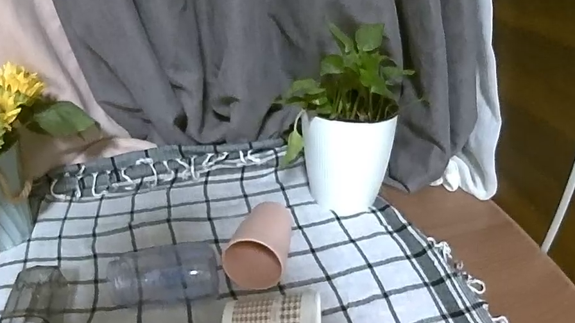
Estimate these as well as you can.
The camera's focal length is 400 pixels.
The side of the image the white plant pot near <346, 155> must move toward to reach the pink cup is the left.
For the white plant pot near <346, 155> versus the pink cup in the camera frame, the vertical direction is up.
